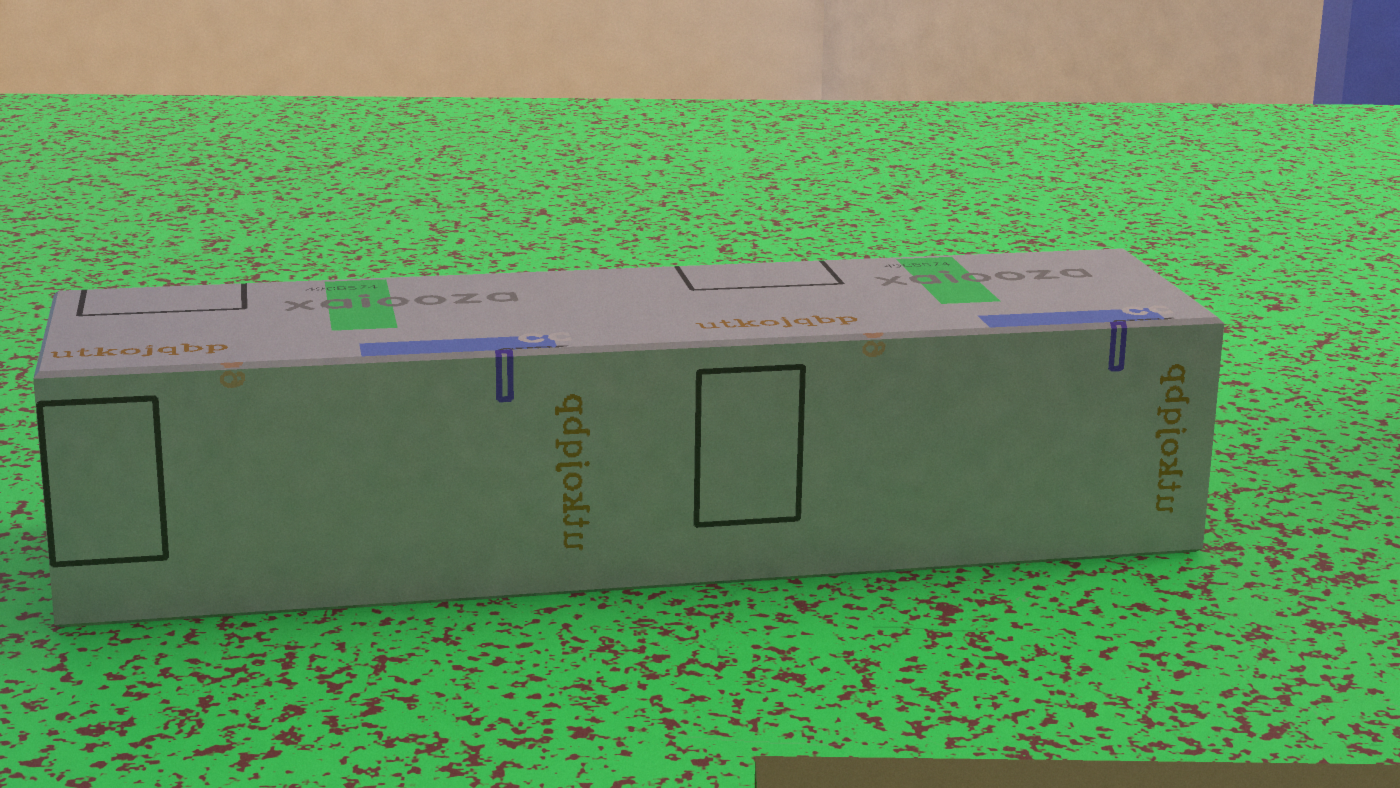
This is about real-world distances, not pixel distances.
Straight-line distance, the spot at pixel (328, 670) to the spot at pixel (418, 719): 2 centimetres.
The box @ (614, 430) sits 34 centimetres from the camera.
Measured in 3D, the distance from the spot at pixel (150, 428) to the box @ (614, 430) is 7 centimetres.
The spot at pixel (386, 499) sits 33 centimetres from the camera.
Taking depth into account, the spot at pixel (363, 293) and the spot at pixel (386, 499) are 4 centimetres apart.
Depth-wise, the spot at pixel (363, 293) exceeds the spot at pixel (418, 719) by 5 centimetres.
The camera depth at the spot at pixel (328, 670) is 32 centimetres.
